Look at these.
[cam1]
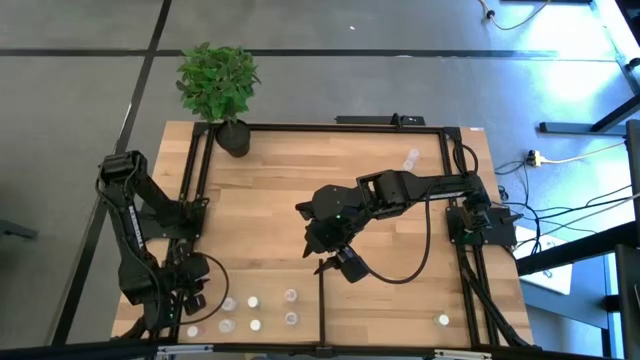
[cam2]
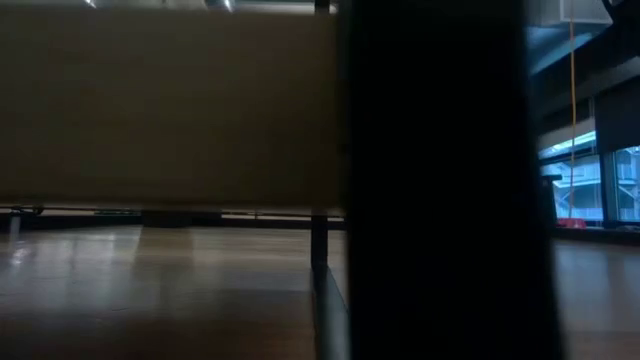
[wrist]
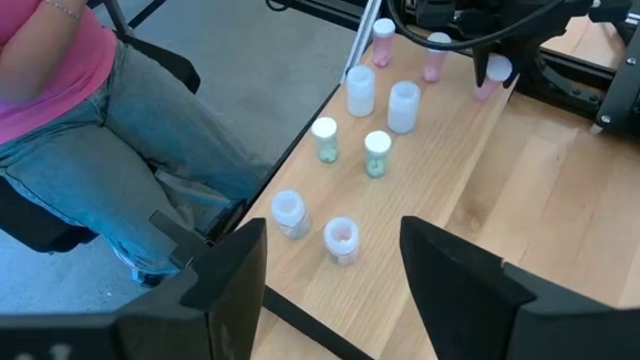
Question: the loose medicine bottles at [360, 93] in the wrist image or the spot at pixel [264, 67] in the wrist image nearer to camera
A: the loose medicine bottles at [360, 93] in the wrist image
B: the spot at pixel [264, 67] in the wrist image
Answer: A

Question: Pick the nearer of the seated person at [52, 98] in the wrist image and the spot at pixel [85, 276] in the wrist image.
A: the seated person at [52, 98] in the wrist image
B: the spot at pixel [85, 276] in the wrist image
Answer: A

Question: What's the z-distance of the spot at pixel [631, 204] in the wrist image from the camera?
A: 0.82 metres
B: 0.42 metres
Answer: B

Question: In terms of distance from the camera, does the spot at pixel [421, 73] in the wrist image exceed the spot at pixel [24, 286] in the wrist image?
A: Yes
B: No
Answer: B

